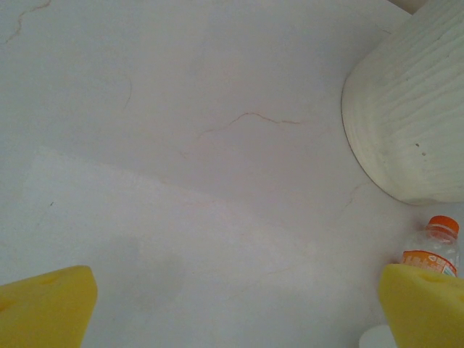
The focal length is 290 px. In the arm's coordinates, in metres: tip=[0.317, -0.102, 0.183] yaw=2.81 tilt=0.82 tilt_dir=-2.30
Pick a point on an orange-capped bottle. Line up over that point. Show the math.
Orange-capped bottle: pixel (434, 246)
Where the gripper would land: (161, 267)
Error right in the picture ≈ 0.283 m
Error up in the picture ≈ 0.018 m
Picture right, in the arm's axes = (cos(yaw), sin(yaw)) = (cos(2.81), sin(2.81)) = (-0.946, 0.326)
Picture up, in the arm's axes = (-sin(yaw), cos(yaw)) = (-0.326, -0.946)
Move = error right × picture right + error up × picture up = 0.283 × (-0.946, 0.326) + 0.018 × (-0.326, -0.946) = (-0.274, 0.075) m
Goal = tip + move = (0.317, -0.102) + (-0.274, 0.075) = (0.043, -0.027) m
Distance to move = √((-0.274)² + 0.075²) = 0.284 m
Lined up before the move (within 0.02 m)? 0.284 ≥ 0.02, so no
